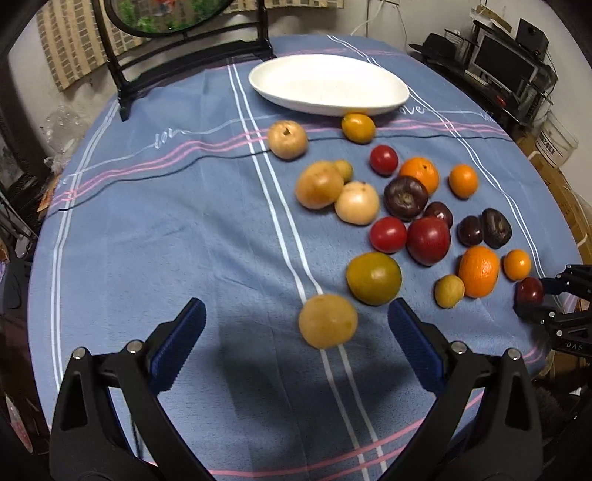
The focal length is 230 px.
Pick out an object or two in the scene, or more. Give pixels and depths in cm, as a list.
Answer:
- green-yellow fruit (374, 278): 14.6 cm
- white oval dish (328, 84): 32.6 cm
- blue striped tablecloth (184, 229): 19.5 cm
- dark chair (161, 75): 35.0 cm
- tan round fruit (328, 321): 13.2 cm

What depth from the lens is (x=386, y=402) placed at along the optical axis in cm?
12.3

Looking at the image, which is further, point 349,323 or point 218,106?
point 218,106

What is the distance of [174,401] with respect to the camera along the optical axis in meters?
0.123

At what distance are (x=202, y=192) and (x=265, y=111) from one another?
0.157 m

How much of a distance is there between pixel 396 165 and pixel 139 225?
280mm

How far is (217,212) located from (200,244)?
0.035 meters

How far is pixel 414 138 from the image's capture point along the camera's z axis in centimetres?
26.3

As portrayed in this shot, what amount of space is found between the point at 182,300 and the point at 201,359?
51 millimetres

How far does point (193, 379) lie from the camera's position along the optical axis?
0.134 metres

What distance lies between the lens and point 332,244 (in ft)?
0.625

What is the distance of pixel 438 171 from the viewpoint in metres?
0.235

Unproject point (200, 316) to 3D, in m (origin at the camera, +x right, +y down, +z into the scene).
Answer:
(-0.047, 0.041, 0.101)

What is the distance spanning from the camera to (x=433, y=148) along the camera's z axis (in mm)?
255

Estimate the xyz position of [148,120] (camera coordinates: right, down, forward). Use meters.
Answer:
(-0.257, -0.198, 0.298)

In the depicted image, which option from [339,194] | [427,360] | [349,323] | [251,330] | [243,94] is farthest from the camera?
[243,94]

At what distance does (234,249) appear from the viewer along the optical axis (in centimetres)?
18.6

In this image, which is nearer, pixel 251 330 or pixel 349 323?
pixel 349 323
